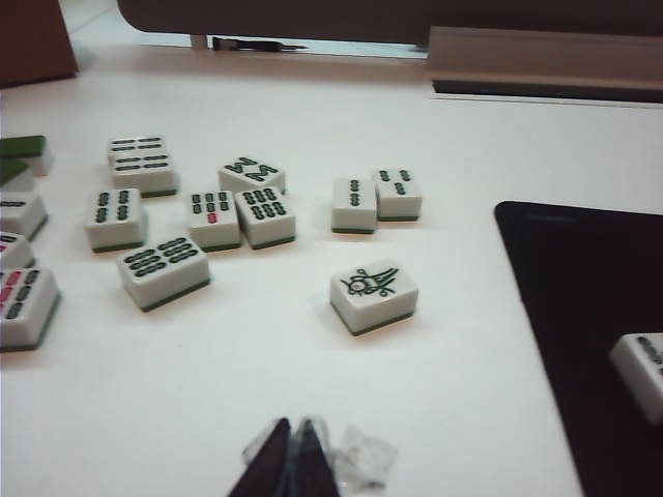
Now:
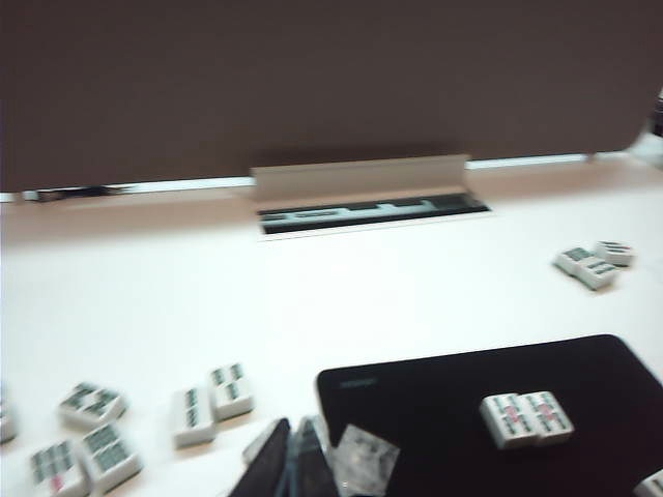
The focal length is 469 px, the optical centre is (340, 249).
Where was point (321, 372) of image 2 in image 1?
[501, 202]
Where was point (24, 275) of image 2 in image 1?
[198, 92]
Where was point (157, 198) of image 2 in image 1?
[326, 58]
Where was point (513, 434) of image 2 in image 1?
out of view
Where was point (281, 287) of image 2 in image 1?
[453, 134]
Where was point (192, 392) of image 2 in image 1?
[356, 182]
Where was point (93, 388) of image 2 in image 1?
[256, 162]
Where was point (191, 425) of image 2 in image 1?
[353, 204]
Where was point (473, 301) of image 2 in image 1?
out of view
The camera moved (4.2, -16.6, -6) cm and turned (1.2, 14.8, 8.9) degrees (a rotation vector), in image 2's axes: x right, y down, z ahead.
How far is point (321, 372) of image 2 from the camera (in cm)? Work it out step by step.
Match in image 1: (501, 202)
Lens distortion: small
Corrected for the turn = (501, 202) rotated by (-1.2, -14.8, -8.9) degrees = (366, 200)
Parallax in y = 200 - 372 = -172 px
Pixels from centre = 200 - 249 = -49 px
Depth = (focal length * move down - pixels from centre * move ahead) / parallax = (469 * (-16.6) - (-49) * (-6)) / (-172) = (-7785.4 - 294) / (-172) = -8079.4 / (-172) = 47.0 cm
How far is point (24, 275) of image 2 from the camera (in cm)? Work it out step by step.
Match in image 1: (198, 92)
Lens distortion: small
Corrected for the turn = (198, 92) rotated by (-1.2, -14.8, -8.9) degrees = (27, 120)
Parallax in y = 120 - 275 = -155 px
Pixels from centre = 120 - 249 = -129 px
Depth = (focal length * move down - pixels from centre * move ahead) / parallax = (469 * (-16.6) - (-129) * (-6)) / (-155) = (-7785.4 - 774) / (-155) = -8559.4 / (-155) = 55.2 cm
